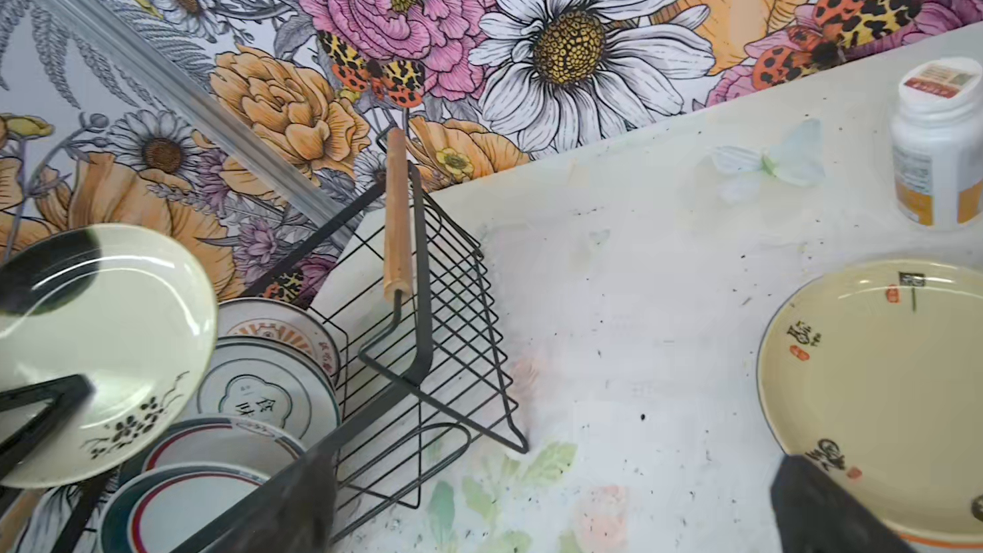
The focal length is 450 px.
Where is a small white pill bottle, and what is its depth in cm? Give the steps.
Pixel: (942, 124)
Edges: (941, 58), (941, 227)
Size in pixels = 227 - 58 = 169 px
Actual size ≈ 10.8 cm
Depth = focal length × actual size / size in pixels = 450 × 10.8 / 169 = 28.8 cm
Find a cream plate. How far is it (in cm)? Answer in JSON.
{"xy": [263, 318], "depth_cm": 54.7}
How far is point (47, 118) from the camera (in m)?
0.623
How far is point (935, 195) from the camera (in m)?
0.295
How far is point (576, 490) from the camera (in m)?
0.346
